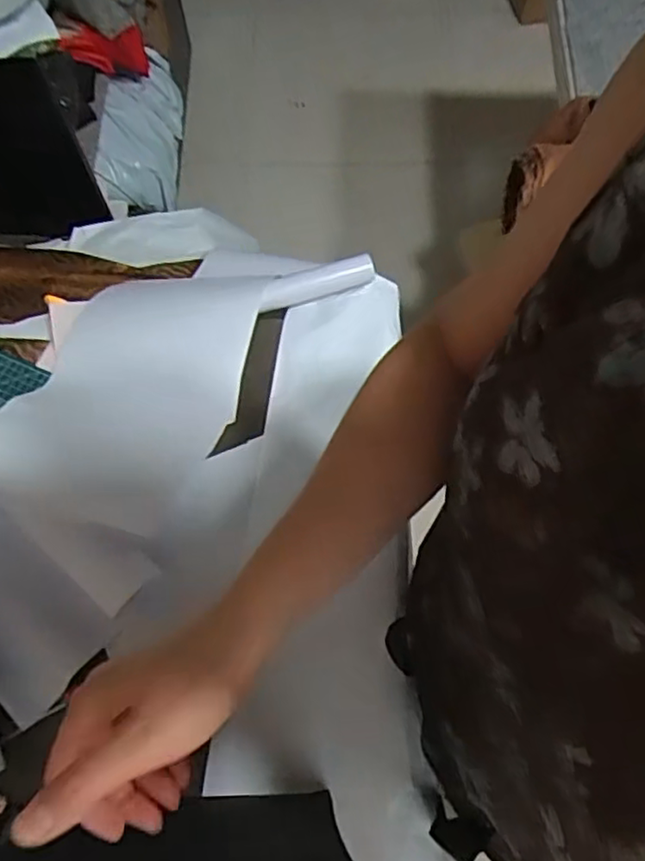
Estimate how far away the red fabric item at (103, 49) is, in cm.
122.2
